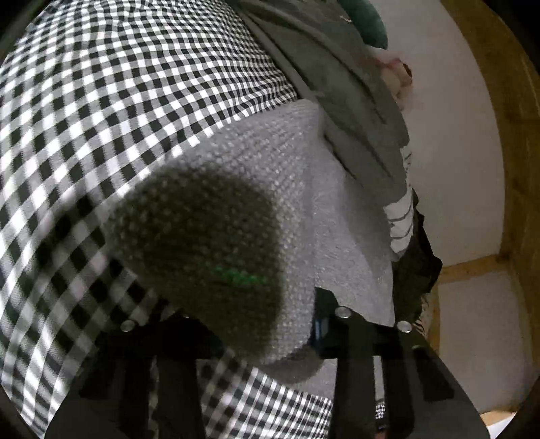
How far into the scene is the black-and-white checked cloth at (128,101), counting from the camera, in centimeters? Roughly is fine. Not visible? Then just say not visible. 9 cm
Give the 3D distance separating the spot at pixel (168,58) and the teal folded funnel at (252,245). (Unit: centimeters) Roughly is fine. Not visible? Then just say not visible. not visible
